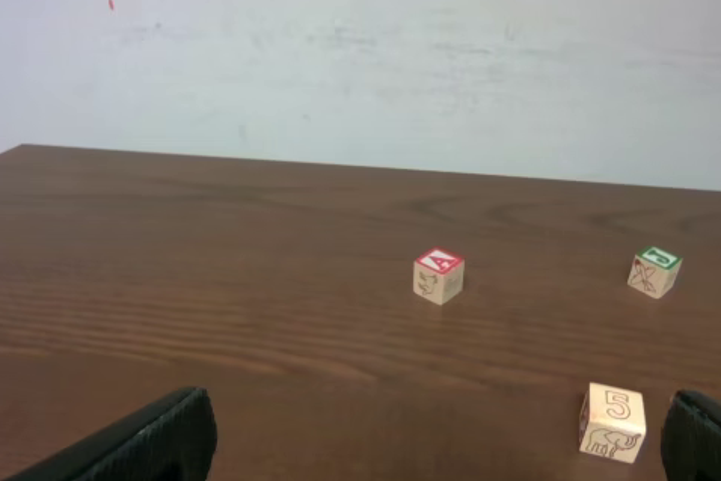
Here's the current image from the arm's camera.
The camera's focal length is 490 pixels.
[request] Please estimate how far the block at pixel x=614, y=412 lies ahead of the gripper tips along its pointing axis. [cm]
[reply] About 13.1 cm
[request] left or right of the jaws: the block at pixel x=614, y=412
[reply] Right
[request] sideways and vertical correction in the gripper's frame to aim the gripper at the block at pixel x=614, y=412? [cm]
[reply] Right by 10.0 cm / down by 13.3 cm
